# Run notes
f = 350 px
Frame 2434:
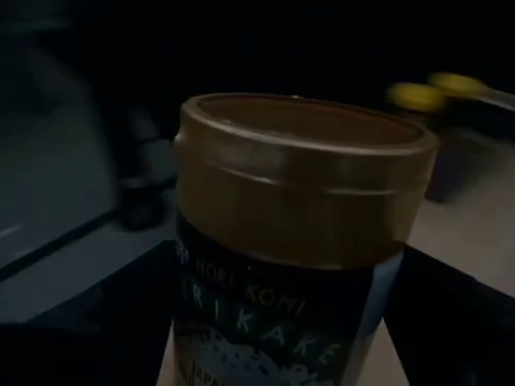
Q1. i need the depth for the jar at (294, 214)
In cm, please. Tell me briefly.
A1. The depth is 6.5 cm.

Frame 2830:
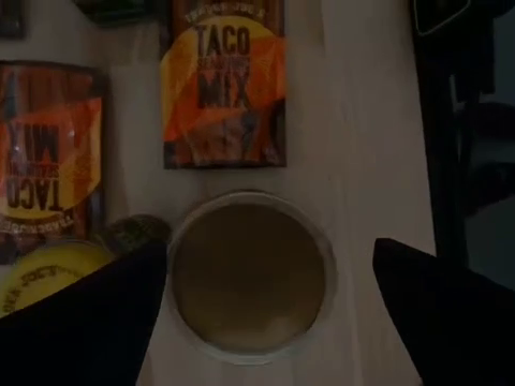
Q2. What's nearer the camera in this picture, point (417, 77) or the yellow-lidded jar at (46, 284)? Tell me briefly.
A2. Should be the yellow-lidded jar at (46, 284).

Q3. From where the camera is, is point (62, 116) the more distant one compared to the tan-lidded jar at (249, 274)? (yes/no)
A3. yes

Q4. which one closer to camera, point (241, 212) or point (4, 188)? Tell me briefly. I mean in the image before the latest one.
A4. I'd say point (241, 212).

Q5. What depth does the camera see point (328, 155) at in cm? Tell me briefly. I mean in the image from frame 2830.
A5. 22.9 cm or so.

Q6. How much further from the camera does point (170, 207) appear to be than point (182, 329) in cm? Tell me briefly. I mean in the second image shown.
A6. I'd say 10.9 cm.

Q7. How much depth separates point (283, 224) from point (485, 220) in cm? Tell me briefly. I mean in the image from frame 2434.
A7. I'd say 37.4 cm.

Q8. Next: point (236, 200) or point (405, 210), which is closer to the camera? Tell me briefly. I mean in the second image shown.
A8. Closer: point (236, 200)

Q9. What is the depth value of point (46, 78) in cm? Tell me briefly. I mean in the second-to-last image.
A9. About 238.0 cm.

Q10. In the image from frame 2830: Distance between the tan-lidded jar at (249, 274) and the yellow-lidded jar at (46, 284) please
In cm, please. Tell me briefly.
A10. ~6.8 cm

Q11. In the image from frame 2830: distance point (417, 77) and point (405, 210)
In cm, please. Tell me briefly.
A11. It comes to 8.8 cm.

